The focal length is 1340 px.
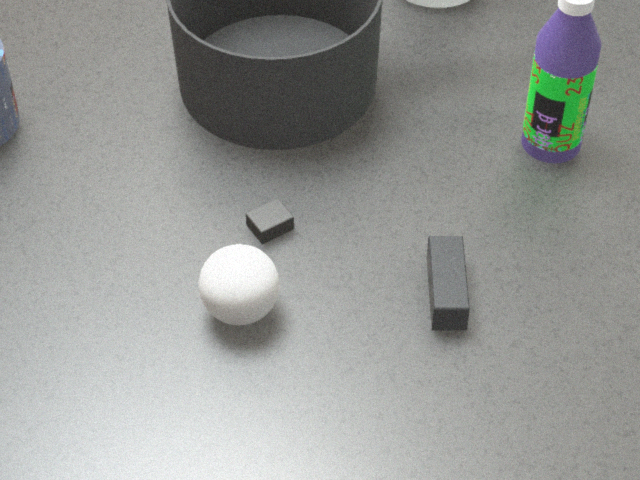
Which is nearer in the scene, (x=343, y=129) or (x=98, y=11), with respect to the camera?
(x=343, y=129)

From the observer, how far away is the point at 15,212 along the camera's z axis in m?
1.21

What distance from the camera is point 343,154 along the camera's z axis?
125.3cm

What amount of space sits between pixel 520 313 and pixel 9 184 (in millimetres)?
478

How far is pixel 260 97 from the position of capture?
3.954 ft

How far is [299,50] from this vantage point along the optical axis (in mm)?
1343

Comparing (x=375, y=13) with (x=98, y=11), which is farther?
(x=98, y=11)

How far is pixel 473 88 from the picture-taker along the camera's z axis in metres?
1.31

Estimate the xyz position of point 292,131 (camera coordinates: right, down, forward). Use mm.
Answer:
(-25, -100, 1240)

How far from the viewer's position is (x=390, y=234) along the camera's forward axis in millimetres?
1188

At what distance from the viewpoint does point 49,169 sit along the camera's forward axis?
1.24 metres

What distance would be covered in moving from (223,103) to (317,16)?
196 millimetres

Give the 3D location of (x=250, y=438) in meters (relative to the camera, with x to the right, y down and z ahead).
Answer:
(-0.054, 0.155, 1.050)

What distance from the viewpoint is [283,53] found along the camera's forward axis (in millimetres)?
1340

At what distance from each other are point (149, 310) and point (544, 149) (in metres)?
0.39

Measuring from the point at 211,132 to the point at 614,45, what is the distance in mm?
419
